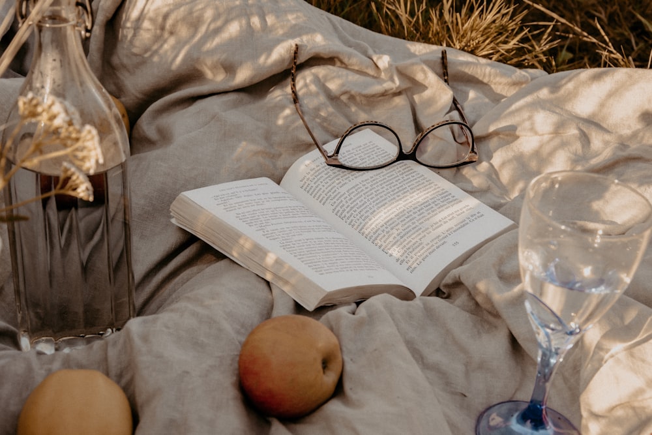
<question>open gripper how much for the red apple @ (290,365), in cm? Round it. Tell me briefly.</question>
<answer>I'd say 7 cm.</answer>
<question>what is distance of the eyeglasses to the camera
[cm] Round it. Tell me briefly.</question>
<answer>I'd estimate 99 cm.</answer>
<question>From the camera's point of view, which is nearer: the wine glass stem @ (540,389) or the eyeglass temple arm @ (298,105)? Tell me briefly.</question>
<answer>I'd say the wine glass stem.</answer>
